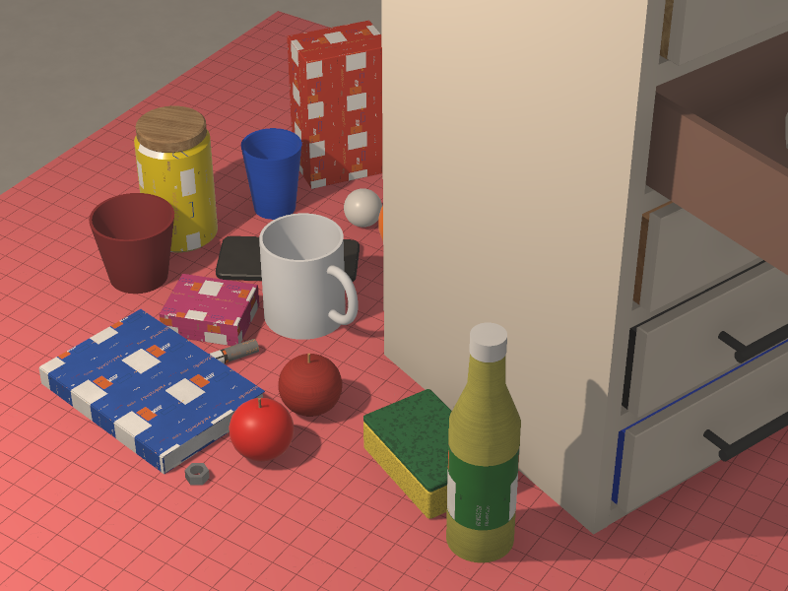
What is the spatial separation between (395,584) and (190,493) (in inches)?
8.55

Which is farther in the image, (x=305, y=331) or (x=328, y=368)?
(x=305, y=331)

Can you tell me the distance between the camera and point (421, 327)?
5.155 feet

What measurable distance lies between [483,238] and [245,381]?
0.306 m

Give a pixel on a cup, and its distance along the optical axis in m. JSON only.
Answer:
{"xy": [272, 170], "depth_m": 1.795}

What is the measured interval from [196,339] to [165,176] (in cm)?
18.3

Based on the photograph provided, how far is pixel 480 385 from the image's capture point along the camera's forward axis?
52.19 inches

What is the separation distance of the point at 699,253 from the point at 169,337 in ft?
1.897

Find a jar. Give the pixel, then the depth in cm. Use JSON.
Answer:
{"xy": [178, 171], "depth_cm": 172.4}

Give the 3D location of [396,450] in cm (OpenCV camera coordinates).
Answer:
(0.2, 14.0, 148.3)

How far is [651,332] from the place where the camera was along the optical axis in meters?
1.328

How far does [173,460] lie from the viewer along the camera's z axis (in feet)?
4.993

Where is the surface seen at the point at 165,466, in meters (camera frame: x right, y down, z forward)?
(-0.211, 0.158, 1.517)

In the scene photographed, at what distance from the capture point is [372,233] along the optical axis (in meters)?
1.821

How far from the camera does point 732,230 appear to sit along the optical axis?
119.7 centimetres

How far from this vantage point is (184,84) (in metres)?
2.083

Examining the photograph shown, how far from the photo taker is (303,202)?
1.871 metres

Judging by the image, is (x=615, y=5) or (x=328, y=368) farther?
(x=328, y=368)

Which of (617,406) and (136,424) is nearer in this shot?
(617,406)
